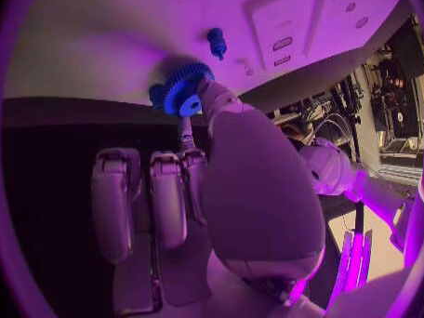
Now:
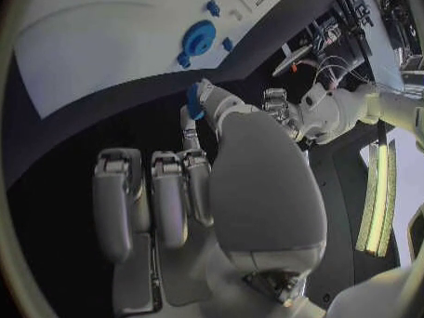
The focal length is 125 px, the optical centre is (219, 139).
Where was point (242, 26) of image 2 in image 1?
[247, 82]
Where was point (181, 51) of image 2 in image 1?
[154, 84]
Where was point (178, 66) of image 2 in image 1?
[148, 100]
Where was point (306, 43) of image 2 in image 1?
[296, 110]
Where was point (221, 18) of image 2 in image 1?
[224, 62]
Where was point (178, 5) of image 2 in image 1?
[159, 9]
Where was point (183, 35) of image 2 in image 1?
[162, 65]
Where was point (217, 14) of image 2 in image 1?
[220, 54]
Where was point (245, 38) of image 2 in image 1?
[245, 95]
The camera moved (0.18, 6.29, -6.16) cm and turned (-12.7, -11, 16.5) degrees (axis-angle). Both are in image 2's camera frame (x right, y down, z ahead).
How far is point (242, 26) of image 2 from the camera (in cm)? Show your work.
Same point in image 1: (247, 82)
Lens distortion: too large to triangulate
Estimated depth ~ 23.2 cm
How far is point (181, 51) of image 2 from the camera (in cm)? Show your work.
Same point in image 1: (154, 84)
Lens distortion: too large to triangulate
Estimated depth ~ 19.6 cm
